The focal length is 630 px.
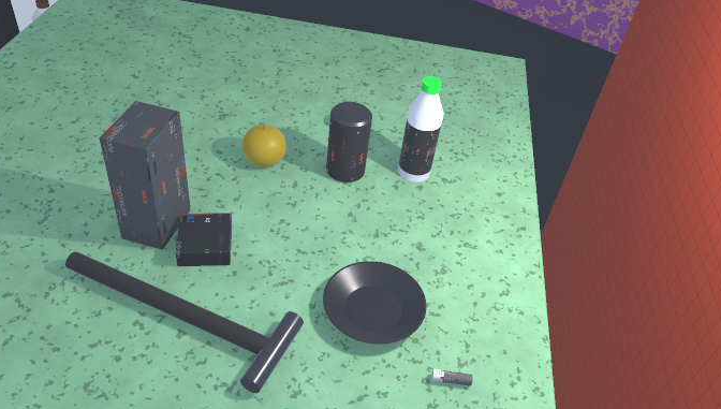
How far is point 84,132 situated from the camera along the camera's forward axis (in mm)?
1083

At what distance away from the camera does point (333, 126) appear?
3.254 feet

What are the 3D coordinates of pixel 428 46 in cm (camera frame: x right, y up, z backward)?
(15.4, 35.6, -142.6)

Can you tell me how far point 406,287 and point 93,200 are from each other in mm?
491

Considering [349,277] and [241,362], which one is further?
[349,277]

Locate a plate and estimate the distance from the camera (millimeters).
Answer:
(374, 302), 874 millimeters

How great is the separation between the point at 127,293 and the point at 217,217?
16.7 cm

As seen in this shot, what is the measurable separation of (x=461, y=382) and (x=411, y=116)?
1.386 ft

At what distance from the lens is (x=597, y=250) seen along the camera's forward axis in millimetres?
1306

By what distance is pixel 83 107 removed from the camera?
1.133 meters

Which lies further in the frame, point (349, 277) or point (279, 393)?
point (349, 277)

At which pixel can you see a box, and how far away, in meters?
[204,239], 0.894 meters

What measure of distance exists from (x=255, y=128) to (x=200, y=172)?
0.116 metres

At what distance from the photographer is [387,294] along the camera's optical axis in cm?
88.6

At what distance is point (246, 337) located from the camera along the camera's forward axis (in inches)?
31.04

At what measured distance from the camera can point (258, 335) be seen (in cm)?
79.1

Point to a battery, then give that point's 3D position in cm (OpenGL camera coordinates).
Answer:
(452, 377), at (11.5, -21.6, -78.8)

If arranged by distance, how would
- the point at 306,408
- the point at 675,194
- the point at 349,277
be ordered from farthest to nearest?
the point at 675,194 → the point at 349,277 → the point at 306,408

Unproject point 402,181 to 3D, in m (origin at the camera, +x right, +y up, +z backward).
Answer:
(0.072, 0.038, -1.073)

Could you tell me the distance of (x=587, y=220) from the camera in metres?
1.403
